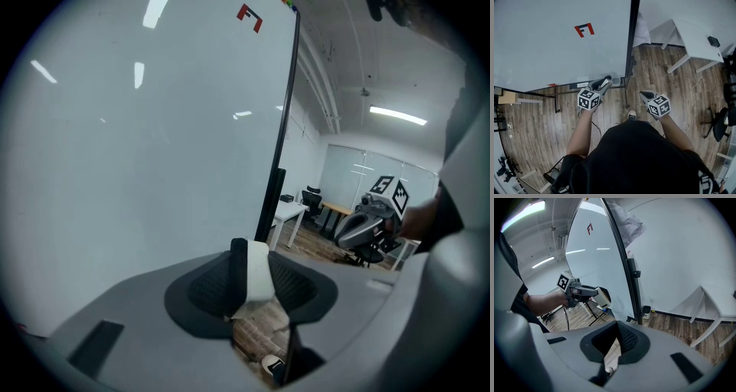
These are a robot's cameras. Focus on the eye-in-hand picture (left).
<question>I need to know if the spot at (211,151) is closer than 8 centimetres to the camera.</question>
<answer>no</answer>
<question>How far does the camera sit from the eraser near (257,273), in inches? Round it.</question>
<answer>about 4 inches</answer>
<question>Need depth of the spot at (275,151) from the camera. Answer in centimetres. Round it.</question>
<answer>about 21 centimetres</answer>
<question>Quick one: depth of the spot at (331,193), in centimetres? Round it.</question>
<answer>about 282 centimetres</answer>
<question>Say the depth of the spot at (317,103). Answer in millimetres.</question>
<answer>about 2040 millimetres</answer>
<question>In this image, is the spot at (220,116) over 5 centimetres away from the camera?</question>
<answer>yes</answer>
